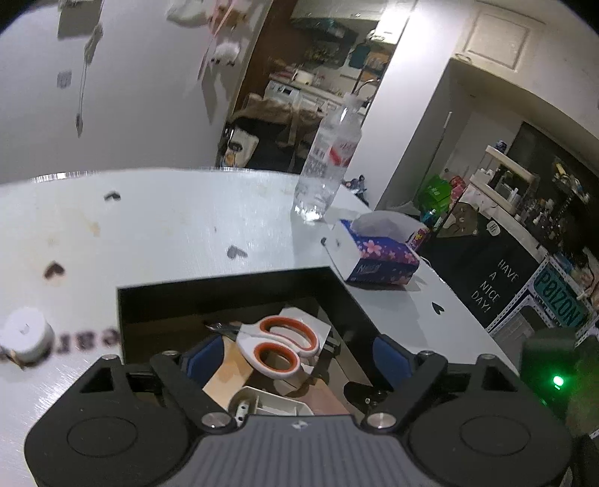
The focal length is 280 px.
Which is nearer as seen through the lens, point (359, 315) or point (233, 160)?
point (359, 315)

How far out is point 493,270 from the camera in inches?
46.87

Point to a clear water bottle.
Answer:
(326, 165)

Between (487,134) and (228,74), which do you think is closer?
(228,74)

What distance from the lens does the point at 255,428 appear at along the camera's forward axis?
58mm

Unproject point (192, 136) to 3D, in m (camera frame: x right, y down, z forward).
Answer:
(-0.410, -0.525, 0.926)

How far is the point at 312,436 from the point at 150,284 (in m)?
0.17

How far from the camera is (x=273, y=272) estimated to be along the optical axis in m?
0.24

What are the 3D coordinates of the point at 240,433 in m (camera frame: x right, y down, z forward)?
(-0.013, 0.037, 0.056)

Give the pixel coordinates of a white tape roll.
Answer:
(26, 337)

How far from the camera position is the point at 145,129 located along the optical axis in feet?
2.63

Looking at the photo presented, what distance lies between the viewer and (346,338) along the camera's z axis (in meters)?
0.26

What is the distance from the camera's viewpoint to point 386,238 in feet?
1.27

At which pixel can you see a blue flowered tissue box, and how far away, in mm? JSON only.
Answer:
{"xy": [378, 259], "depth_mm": 359}

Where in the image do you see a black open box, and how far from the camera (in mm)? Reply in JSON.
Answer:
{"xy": [225, 296], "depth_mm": 233}

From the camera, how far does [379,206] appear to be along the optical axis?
1.73 meters

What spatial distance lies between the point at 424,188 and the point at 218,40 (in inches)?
61.24

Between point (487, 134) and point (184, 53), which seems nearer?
point (184, 53)

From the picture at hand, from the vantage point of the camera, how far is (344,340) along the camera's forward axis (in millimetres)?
263

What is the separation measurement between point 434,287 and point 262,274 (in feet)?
1.15

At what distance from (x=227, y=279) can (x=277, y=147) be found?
96.5 cm
